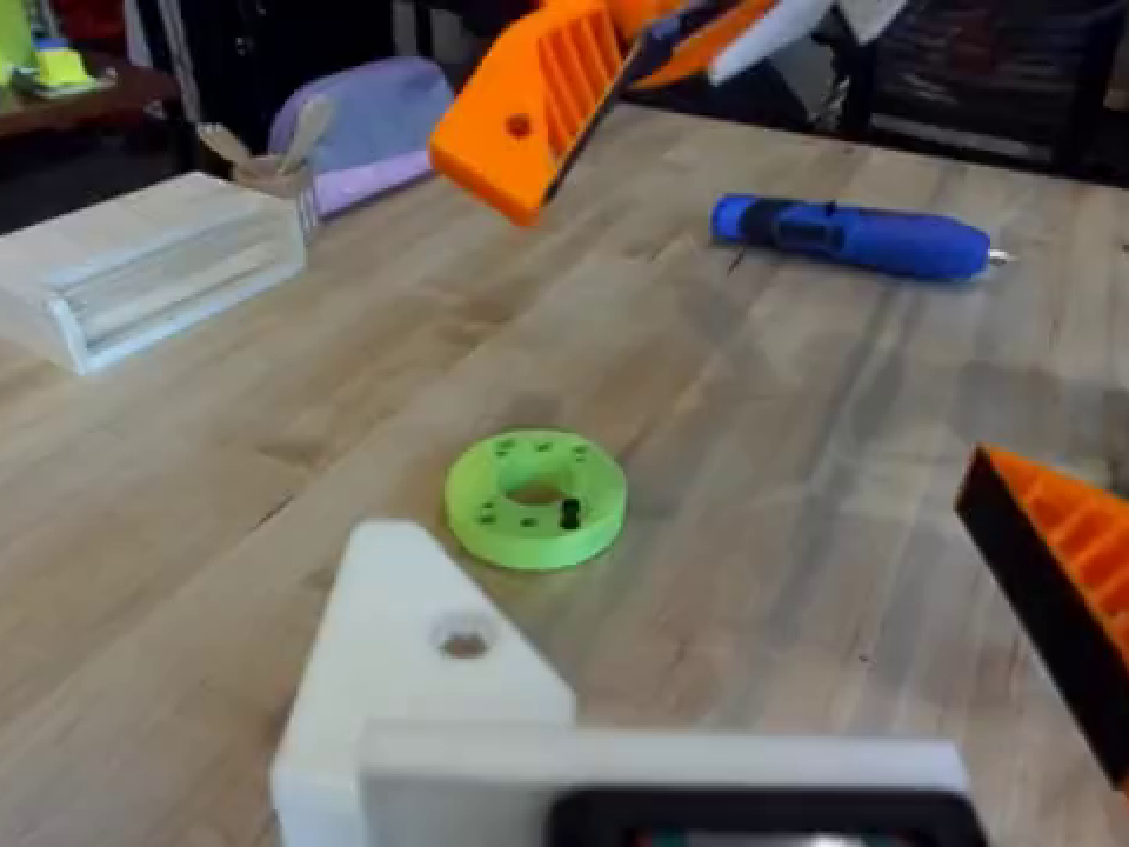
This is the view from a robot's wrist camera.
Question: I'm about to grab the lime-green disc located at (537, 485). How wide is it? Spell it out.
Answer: Eighty-seven millimetres.

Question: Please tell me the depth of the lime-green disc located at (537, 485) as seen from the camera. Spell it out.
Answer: Four hundred forty-three millimetres.

